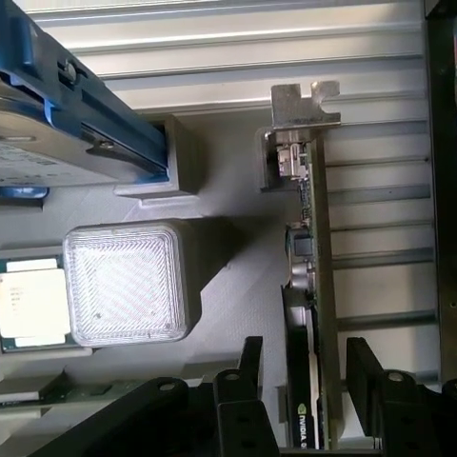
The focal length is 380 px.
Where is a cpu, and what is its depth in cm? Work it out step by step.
Pixel: (29, 303)
Edge pixels: (26, 258), (38, 348)
Apparent size = sqrt((38 - 26)^2 + (348 - 258)^2) = 91 px
Real size: about 5.1 cm
Distance = focal length * real size / apparent size = 380 * 5.1 / 91 = 21.3 cm
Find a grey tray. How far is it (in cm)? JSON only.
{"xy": [231, 276], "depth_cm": 22.5}
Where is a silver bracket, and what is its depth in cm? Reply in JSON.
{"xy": [305, 103], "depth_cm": 10.5}
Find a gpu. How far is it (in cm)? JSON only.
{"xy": [320, 238], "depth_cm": 15.1}
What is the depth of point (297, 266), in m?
0.15
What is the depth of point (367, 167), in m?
0.23
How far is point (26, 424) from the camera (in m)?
0.23
